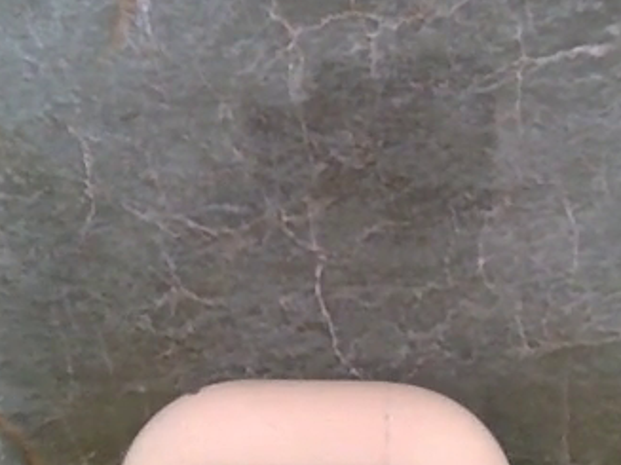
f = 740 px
Measured point to point, the surface at (38, 255) and the surface at (261, 454) are 3.9 centimetres apart.
From where the picture was taken, the surface at (547, 346) is about 8.9 centimetres away.
The surface at (261, 454) sits 7.4 centimetres from the camera.
